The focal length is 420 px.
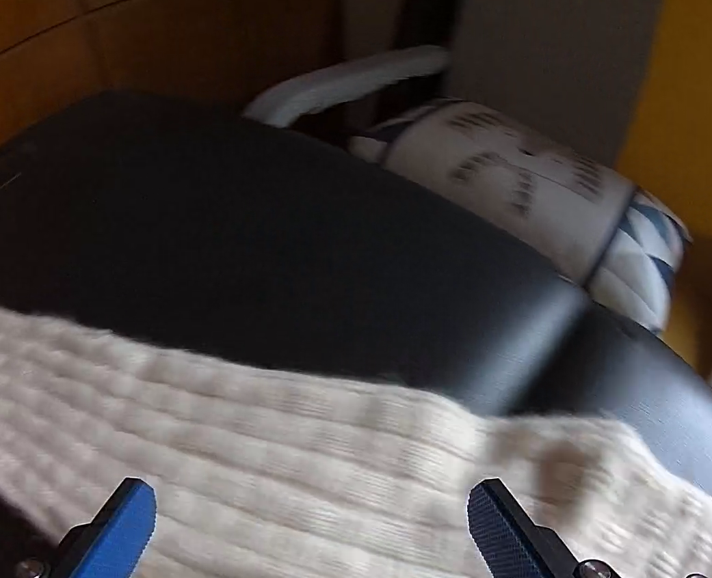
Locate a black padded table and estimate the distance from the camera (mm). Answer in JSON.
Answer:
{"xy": [241, 239], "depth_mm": 265}

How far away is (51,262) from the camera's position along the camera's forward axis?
0.255 metres

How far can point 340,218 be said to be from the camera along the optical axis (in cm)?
28.1

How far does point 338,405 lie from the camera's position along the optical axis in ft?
0.536

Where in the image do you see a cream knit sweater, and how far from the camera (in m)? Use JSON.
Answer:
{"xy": [379, 498], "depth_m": 0.138}

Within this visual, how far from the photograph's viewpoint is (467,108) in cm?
60.2

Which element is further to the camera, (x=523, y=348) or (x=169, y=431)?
(x=523, y=348)

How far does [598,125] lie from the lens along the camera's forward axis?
23.87 inches

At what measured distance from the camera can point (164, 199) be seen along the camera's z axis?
0.299 metres

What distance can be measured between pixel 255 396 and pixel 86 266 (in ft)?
0.591

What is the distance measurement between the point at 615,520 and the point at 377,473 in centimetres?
10.6

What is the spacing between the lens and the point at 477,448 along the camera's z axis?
0.504 ft

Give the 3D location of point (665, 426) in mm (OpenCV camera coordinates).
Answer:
(178, 66, 182)

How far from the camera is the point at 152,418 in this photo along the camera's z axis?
15.4 centimetres

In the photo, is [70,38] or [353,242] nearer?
[353,242]

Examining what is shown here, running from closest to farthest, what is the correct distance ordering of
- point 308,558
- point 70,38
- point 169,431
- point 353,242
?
point 308,558, point 169,431, point 353,242, point 70,38

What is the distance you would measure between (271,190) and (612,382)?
25.9 cm

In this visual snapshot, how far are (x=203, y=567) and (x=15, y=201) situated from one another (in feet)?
1.369

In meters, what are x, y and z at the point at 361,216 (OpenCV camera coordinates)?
(0.004, -0.050, 0.284)
